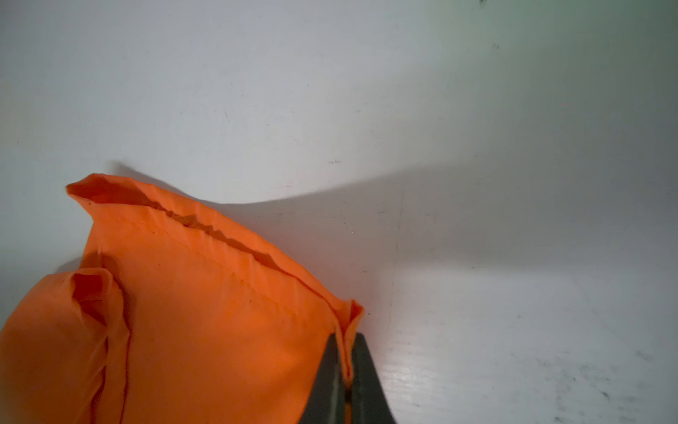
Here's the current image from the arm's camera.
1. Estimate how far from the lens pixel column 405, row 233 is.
15.1 centimetres
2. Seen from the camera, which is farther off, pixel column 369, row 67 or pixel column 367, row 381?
Pixel column 369, row 67
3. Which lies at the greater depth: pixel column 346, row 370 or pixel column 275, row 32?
Pixel column 275, row 32
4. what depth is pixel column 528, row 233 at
13.4 centimetres
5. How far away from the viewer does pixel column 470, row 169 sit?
14.2 centimetres
